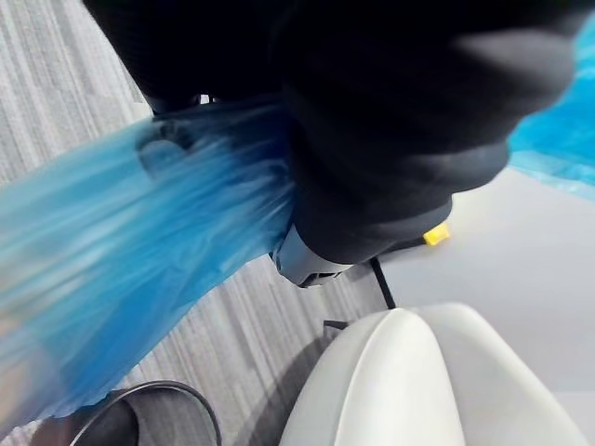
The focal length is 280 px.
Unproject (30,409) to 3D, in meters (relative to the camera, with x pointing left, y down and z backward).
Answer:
(0.075, 0.048, -0.075)

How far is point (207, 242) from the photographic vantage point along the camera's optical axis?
9.2 centimetres

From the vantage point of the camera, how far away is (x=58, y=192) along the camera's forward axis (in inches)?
3.85

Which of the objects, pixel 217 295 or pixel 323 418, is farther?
pixel 217 295

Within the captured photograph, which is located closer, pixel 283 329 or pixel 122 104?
pixel 122 104

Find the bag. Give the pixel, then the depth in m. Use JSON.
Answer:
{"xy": [130, 269], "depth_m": 0.080}

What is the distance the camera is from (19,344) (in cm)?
6.9

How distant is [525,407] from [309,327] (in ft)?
2.239

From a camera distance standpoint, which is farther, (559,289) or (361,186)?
(559,289)

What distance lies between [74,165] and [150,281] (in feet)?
0.175

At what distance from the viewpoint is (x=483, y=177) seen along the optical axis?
3.10 inches

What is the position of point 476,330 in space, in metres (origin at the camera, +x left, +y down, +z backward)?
(-0.531, 0.305, -0.874)

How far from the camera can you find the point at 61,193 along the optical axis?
0.320 feet

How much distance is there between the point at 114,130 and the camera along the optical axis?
0.681 m

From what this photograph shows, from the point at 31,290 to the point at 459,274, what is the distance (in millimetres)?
1629

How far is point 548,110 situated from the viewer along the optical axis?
0.119 meters

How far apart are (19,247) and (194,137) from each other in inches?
2.10

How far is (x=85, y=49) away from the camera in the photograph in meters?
0.676
